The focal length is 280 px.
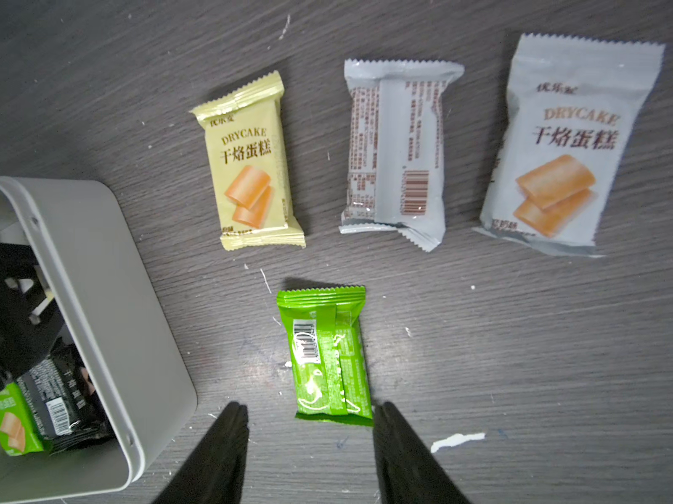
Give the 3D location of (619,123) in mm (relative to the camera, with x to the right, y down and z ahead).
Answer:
(120, -51, 129)

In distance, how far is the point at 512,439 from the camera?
0.572 ft

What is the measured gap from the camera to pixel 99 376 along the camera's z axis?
0.151 meters

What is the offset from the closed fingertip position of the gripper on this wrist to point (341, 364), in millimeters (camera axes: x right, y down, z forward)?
(8, 12, 75)

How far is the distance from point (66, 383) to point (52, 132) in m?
0.173

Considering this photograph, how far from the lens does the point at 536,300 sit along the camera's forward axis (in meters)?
0.158

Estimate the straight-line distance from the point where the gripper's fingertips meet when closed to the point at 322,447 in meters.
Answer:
0.133

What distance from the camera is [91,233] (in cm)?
16.8

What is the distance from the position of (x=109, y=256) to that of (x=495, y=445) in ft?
0.874

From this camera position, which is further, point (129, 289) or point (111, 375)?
point (129, 289)

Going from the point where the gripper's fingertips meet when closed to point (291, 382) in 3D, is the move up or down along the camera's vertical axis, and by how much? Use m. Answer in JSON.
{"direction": "down", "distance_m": 0.034}

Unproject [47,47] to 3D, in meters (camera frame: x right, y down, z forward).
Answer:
(-0.200, -0.132, 0.183)

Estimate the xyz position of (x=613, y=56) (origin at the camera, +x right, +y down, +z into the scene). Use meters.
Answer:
(0.120, -0.079, 0.131)

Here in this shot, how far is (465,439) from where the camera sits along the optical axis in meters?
0.180

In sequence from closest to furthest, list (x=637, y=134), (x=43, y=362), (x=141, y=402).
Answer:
(x=637, y=134) < (x=141, y=402) < (x=43, y=362)

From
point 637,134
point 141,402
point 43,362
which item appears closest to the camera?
point 637,134

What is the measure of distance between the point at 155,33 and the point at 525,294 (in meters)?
0.260

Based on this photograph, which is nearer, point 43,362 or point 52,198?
point 52,198

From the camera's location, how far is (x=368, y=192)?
15.0 cm

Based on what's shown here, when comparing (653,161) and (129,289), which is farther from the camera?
(129,289)

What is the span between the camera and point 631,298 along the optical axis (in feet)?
0.493

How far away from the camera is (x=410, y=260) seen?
0.166m

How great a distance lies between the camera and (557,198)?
0.135 m

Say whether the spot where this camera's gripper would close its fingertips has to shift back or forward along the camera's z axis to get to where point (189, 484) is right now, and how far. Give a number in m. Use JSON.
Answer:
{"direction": "back", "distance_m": 0.036}

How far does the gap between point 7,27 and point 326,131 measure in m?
0.244

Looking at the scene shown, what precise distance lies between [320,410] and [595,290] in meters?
0.164

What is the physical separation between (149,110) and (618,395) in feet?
1.032
